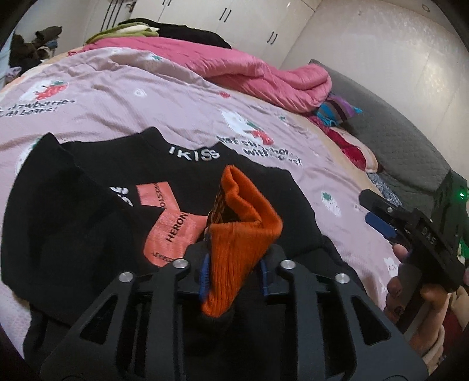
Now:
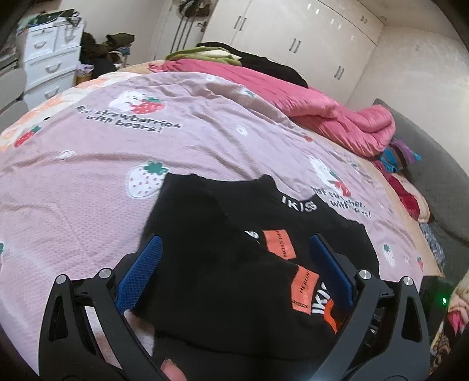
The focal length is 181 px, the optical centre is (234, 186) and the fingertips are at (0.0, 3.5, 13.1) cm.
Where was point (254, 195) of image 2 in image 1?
[132, 149]
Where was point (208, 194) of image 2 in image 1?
[65, 152]
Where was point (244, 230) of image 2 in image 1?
[110, 187]
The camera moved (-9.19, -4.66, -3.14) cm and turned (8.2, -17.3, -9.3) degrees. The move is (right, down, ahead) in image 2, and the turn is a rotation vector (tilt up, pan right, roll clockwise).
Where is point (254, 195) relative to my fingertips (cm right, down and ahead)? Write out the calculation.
Match in image 1: (132, 149)
Lens distortion: too large to triangulate
Depth by eye ≈ 28.0 cm
Right of the camera = (x - centre x) · depth / focal length = (254 - 234) · 28.0 / 181 = 3.1 cm
Down from the camera = (y - centre y) · depth / focal length = (195 - 186) · 28.0 / 181 = 1.4 cm
From the fingertips = (right, down, depth) - fingertips = (3.1, 1.4, 28.0) - (0.0, 3.5, 13.1) = (3.1, -2.1, 14.9) cm
Is that point where the fingertips would close? no
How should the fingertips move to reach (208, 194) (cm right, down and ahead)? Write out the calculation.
Match in image 1: (65, 152)
Lens distortion: too large to triangulate
Depth by eye ≈ 22.1 cm
Right of the camera = (x - centre x) · depth / focal length = (208 - 234) · 22.1 / 181 = -3.2 cm
Down from the camera = (y - centre y) · depth / focal length = (194 - 186) · 22.1 / 181 = 1.0 cm
From the fingertips = (right, down, depth) - fingertips = (-3.2, 1.0, 22.1) - (0.0, 3.5, 13.1) = (-3.2, -2.5, 9.0) cm
Is that point where the fingertips would close? no
